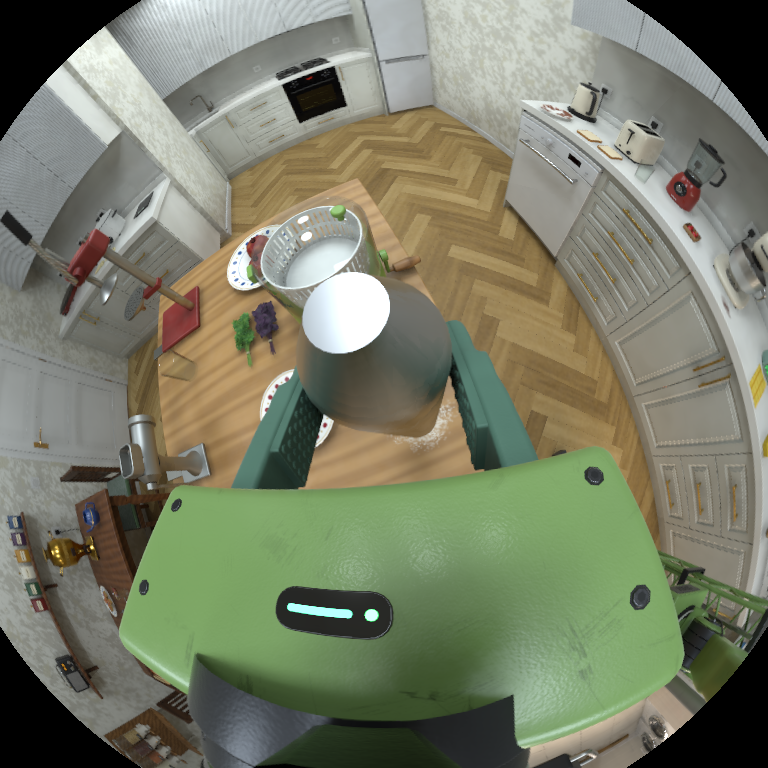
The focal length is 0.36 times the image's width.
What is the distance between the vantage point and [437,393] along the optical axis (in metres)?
0.092

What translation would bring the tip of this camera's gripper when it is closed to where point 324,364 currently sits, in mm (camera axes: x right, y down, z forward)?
(-16, 16, -73)

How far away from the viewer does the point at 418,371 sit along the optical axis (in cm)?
8.0

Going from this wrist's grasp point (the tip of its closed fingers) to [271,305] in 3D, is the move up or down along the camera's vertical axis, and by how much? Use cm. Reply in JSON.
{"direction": "up", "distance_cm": 17.8}

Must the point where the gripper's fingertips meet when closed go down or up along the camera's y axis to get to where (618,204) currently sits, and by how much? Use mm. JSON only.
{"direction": "up", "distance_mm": 794}

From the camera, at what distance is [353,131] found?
2.187m

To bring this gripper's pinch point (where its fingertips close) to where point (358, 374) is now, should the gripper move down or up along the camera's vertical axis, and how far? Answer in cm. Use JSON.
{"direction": "down", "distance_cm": 1.9}

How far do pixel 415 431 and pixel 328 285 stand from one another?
0.393ft

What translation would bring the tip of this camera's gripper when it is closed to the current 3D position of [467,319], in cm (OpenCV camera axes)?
(48.5, -35.3, 136.6)

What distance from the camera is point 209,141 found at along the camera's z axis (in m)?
1.732

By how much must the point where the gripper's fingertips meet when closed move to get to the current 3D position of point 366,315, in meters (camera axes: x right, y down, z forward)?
(-0.005, 0.004, -0.077)

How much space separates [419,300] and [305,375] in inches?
1.72

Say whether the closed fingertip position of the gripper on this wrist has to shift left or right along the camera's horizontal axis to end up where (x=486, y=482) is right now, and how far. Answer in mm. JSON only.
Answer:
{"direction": "right", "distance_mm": 18}

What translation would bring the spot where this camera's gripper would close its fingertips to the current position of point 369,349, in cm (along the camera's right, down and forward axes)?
(-0.4, 1.3, -7.8)

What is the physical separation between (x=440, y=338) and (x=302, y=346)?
43mm

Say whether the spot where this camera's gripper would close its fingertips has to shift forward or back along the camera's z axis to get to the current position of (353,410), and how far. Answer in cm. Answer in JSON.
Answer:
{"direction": "back", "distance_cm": 6.1}

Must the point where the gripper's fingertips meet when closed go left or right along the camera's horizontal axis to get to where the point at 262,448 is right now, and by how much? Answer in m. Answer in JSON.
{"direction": "left", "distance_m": 0.040}

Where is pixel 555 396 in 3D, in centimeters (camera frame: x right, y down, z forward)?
(96.8, 7.1, 133.6)

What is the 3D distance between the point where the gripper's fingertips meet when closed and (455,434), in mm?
412

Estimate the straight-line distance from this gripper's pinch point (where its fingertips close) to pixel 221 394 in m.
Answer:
0.639
